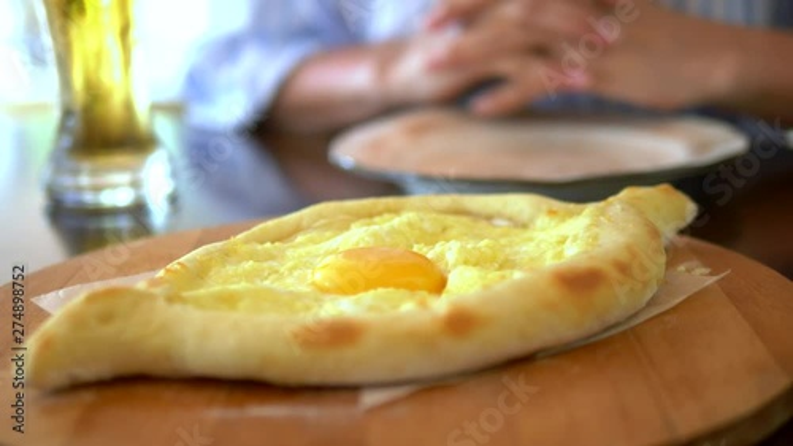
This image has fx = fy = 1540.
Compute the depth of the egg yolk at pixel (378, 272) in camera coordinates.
Maybe 53.7 cm.
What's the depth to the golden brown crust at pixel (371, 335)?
48.6 cm, roughly.
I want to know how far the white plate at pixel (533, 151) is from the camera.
84.8 cm.
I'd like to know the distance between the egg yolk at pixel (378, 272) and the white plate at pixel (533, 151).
Straight line: 32.7 cm.
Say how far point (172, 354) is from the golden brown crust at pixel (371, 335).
That's roughly 6.4 cm.
